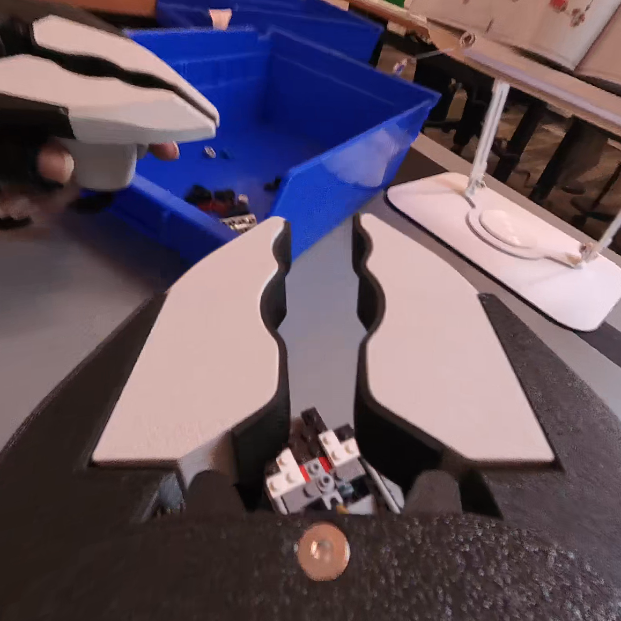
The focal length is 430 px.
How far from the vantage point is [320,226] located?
323mm

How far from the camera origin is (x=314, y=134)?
48.7cm

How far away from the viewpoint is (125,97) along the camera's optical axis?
166mm

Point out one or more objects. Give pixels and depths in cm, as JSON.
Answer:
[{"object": "white stand", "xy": [510, 258], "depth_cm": 39.6}, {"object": "partly built brick car chassis", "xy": [320, 469], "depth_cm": 20.9}]

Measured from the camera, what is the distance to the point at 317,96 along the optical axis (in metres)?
0.46

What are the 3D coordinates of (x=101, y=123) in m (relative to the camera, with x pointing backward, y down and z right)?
(-0.164, -0.075, -0.082)

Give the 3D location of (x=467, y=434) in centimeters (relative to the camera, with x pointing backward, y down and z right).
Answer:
(-6.9, 1.8, 2.4)

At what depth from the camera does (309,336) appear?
0.910ft

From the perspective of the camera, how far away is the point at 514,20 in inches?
11.87

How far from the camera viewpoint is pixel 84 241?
29.1cm

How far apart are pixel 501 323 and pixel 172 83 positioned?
0.545ft

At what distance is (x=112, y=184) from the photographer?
0.21m
